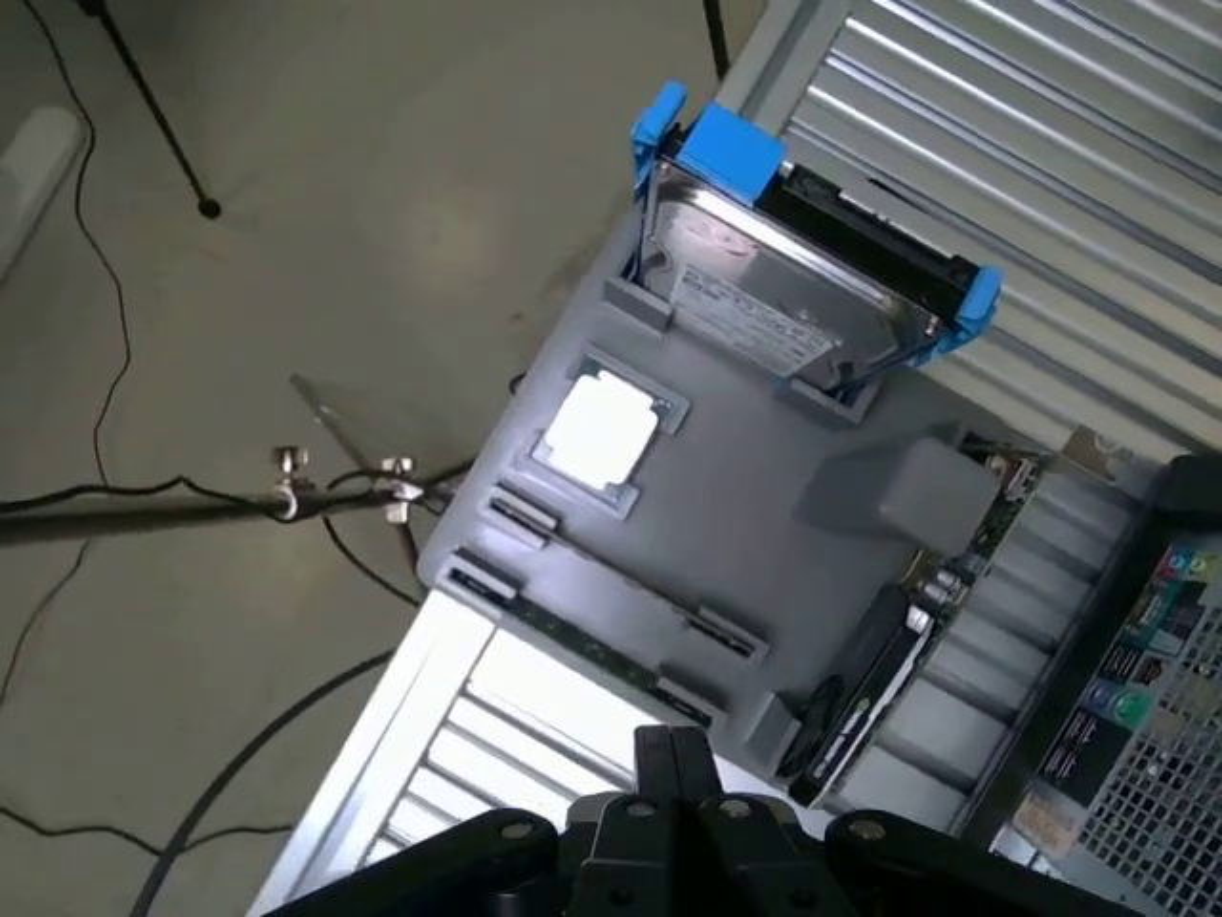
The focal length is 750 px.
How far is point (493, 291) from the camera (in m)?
1.221
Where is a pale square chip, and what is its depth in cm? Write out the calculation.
Location: (602, 430)
Endpoints: (575, 478), (627, 382)
Size in pixels = sqrt((627 - 575)^2 + (478 - 382)^2) = 109 px
Real size: about 5.0 cm
Distance = focal length * real size / size in pixels = 750 * 5.0 / 109 = 34.4 cm
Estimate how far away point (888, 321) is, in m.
0.224
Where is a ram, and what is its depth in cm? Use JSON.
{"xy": [583, 640], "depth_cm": 34.8}
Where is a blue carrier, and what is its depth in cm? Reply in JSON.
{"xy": [716, 142], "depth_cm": 21.0}
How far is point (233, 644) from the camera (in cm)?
119.6
